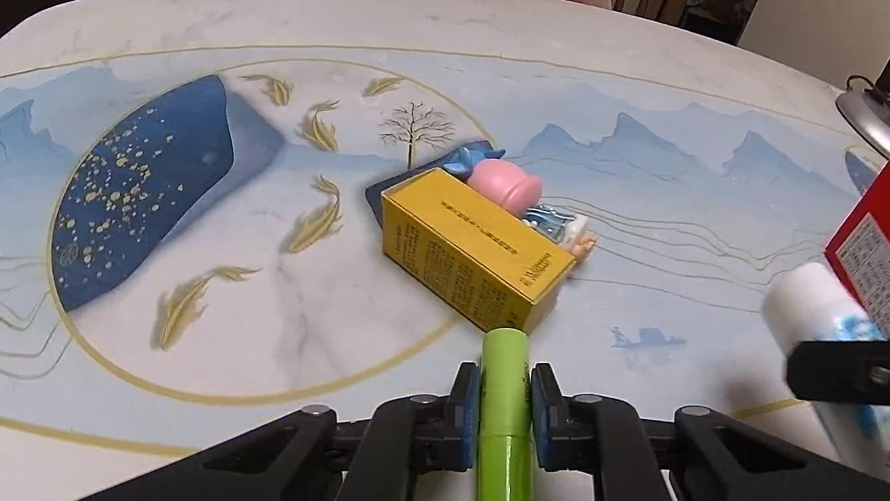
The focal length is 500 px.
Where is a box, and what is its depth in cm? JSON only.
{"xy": [489, 265], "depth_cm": 17.5}
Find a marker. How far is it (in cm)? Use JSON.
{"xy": [503, 453], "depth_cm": 12.0}
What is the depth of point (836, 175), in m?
0.384
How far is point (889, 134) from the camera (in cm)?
47.3
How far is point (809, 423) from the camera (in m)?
0.194
